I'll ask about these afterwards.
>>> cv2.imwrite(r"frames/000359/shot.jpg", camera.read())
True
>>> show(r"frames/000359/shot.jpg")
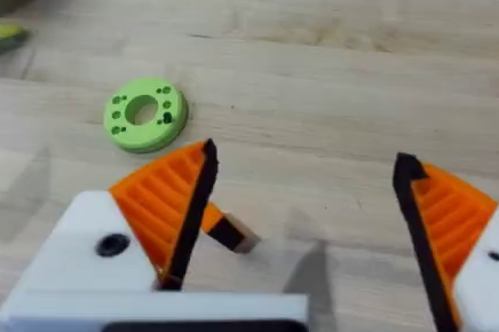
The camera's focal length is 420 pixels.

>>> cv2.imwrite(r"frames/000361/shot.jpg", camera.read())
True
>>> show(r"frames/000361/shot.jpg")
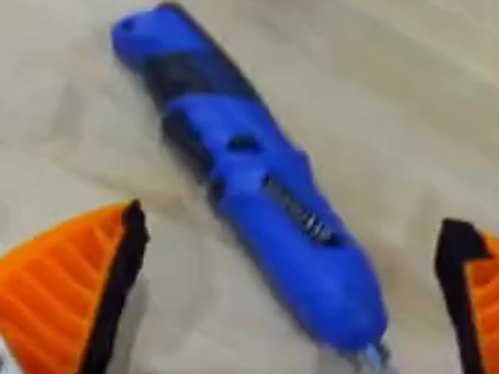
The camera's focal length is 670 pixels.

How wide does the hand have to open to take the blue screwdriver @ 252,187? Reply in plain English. 2.1 inches or so.
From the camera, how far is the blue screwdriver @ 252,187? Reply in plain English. Close to 12.6 inches.
